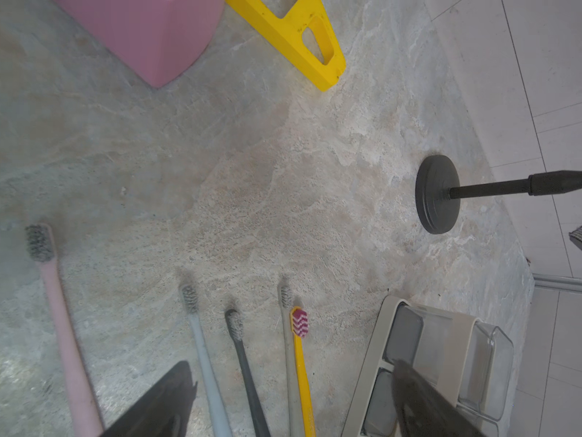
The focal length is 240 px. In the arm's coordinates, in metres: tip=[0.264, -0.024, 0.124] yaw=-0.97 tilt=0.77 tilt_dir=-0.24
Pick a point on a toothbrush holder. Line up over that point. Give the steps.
Toothbrush holder: pixel (371, 355)
Spot straight below the gripper: (207, 302)
Error right in the picture ≈ 0.184 m
Error up in the picture ≈ -0.085 m
Picture right, in the arm's axes = (cos(yaw), sin(yaw)) = (cos(-0.97), sin(-0.97)) = (0.565, -0.825)
Picture up, in the arm's axes = (-sin(yaw), cos(yaw)) = (0.825, 0.565)
Move = error right · picture right + error up · picture up = 0.184 · (0.565, -0.825) + (-0.085) · (0.825, 0.565) = (0.034, -0.200) m
Target = tip + move = (0.264, -0.024) + (0.034, -0.200) = (0.298, -0.224) m
Length of the move = √(0.034² + (-0.200)²) = 0.203 m
Lined up before the move (within 0.02 m)? 0.203 ≥ 0.02, so no
